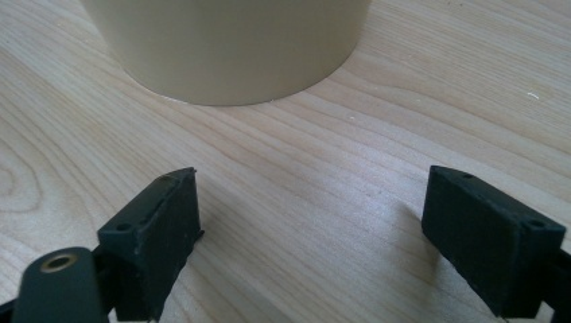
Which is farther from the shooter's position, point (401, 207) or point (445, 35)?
point (445, 35)

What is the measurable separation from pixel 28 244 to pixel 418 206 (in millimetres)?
136

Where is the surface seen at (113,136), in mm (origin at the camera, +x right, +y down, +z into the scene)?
(-71, -10, 121)

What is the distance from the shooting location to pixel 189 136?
12.1 cm

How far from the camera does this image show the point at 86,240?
100mm

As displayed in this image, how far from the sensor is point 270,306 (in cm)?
8.9

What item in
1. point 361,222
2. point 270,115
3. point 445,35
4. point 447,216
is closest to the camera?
point 447,216

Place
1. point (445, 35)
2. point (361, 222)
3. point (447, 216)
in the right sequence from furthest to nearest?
point (445, 35), point (361, 222), point (447, 216)

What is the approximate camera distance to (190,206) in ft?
0.263

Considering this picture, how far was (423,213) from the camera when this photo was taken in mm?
99

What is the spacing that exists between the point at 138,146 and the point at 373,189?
94 millimetres

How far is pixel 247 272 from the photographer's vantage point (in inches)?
3.72

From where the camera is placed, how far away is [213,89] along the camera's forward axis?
0.391 ft

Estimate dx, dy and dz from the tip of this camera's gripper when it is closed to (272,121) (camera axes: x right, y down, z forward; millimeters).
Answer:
(-14, -23, 11)

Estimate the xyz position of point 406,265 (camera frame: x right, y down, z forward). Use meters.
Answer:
(0.039, 0.034, 0.095)

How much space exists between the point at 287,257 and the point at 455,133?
3.36 inches

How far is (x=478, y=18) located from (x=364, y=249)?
14.5cm

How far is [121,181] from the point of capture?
0.363ft

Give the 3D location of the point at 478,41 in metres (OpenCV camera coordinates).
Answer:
(0.099, -0.061, 0.148)

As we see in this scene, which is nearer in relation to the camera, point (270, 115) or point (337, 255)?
point (337, 255)

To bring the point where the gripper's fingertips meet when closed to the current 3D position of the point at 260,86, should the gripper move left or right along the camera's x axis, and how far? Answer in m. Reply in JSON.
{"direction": "left", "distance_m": 0.019}

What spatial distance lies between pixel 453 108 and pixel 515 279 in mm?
86

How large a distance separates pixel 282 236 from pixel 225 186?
2.8cm

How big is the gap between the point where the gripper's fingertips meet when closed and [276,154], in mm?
16

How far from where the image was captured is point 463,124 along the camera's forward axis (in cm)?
12.3

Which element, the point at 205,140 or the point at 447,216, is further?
the point at 205,140

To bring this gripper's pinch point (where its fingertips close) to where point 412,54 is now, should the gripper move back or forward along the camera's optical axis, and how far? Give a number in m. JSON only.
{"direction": "forward", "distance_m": 0.031}
